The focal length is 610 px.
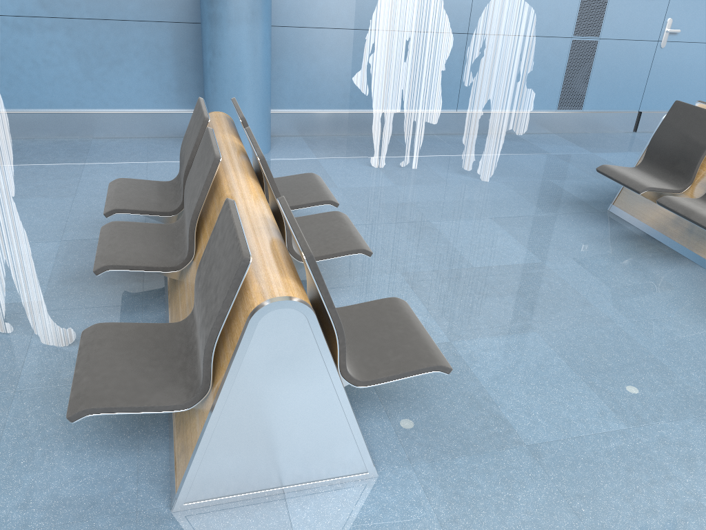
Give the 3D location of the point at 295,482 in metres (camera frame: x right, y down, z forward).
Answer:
(-0.20, 0.76, 2.15)

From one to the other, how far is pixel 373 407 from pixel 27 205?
119 inches

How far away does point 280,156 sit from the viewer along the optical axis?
5.59 m

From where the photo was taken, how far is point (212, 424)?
193 centimetres

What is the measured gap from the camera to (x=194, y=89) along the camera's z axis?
5763 millimetres

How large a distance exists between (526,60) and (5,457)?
14.3 ft

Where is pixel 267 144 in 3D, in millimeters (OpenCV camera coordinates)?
(-785, -1101, 5593)

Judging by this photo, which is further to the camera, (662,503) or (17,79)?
(17,79)

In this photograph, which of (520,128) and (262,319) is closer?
(262,319)

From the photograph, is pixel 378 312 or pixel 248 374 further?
pixel 378 312

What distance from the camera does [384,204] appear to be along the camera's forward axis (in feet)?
15.4

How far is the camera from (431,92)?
5.22 m

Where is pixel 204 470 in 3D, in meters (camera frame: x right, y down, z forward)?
(-0.49, 0.68, 2.01)

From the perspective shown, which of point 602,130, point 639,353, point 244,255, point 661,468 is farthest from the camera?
point 602,130

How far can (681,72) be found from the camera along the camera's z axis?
283 inches

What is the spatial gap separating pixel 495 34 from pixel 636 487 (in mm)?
3684

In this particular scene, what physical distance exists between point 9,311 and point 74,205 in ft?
4.63

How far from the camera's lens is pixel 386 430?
8.11 feet

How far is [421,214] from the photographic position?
456 cm

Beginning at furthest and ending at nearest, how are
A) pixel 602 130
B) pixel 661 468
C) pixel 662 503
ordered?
pixel 602 130, pixel 661 468, pixel 662 503

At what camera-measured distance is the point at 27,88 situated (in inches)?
212

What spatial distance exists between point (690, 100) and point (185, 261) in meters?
6.97

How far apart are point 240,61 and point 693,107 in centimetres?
348
